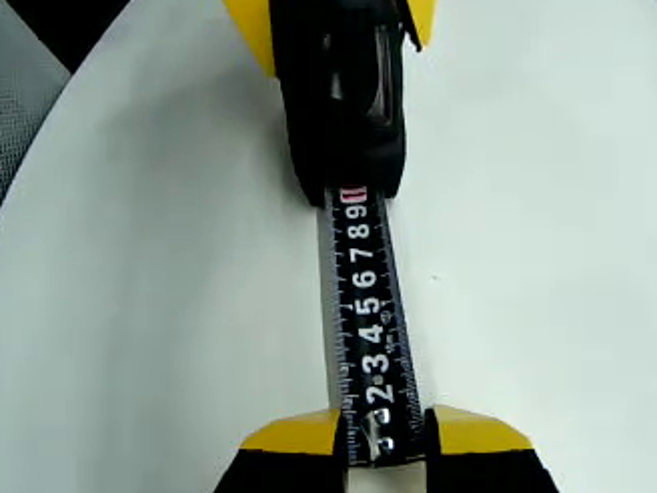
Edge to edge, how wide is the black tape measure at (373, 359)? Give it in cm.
Approximately 2.2 cm
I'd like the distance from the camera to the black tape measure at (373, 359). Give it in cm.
Approximately 12.6 cm
